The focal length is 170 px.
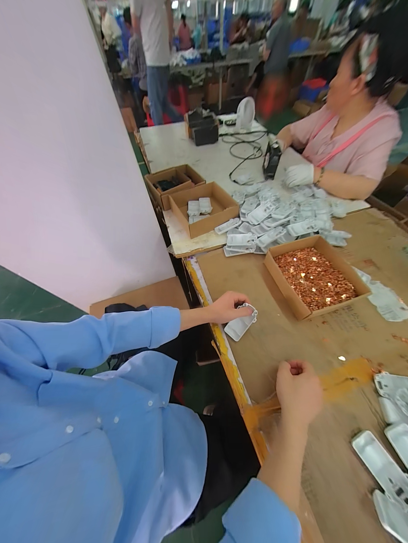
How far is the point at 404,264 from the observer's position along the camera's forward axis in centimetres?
53.7

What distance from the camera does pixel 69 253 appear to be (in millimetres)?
702

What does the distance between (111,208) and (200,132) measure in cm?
65.4

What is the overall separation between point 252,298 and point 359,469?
365 mm

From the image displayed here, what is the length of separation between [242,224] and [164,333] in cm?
43.5

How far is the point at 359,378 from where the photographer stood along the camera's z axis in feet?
1.235

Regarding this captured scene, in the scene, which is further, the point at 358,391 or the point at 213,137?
the point at 213,137

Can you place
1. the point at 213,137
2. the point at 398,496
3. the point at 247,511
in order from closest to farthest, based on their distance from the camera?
the point at 247,511, the point at 398,496, the point at 213,137

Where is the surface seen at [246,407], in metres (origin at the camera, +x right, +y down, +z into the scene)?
(0.091, 0.292, 0.369)

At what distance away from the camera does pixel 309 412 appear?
0.985 feet

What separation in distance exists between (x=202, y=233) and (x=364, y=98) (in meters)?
0.800

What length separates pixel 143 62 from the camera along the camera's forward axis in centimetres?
132.3

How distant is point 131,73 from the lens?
1585 mm

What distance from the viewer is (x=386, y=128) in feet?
2.070

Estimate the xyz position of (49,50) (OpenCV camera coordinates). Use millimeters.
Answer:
(-324, -466, 361)

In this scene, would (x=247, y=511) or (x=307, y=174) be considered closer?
(x=247, y=511)

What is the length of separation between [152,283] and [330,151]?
106.7 cm

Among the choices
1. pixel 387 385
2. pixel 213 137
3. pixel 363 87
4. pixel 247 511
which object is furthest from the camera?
pixel 213 137

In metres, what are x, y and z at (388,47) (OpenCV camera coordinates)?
(0.586, -0.713, 0.545)

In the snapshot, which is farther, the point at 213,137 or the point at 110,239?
the point at 213,137

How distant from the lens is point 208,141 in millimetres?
952

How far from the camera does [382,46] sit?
1.855 ft
